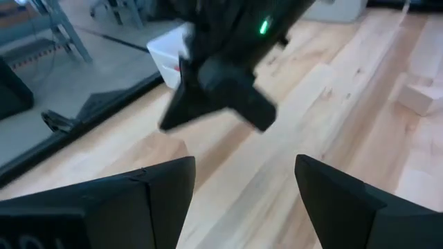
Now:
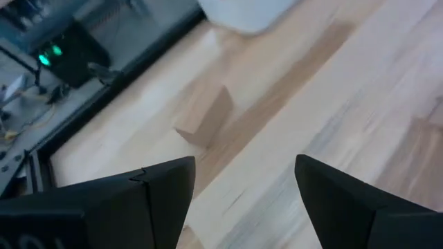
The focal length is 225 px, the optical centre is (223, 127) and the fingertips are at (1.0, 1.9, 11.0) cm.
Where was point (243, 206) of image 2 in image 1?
[200, 234]
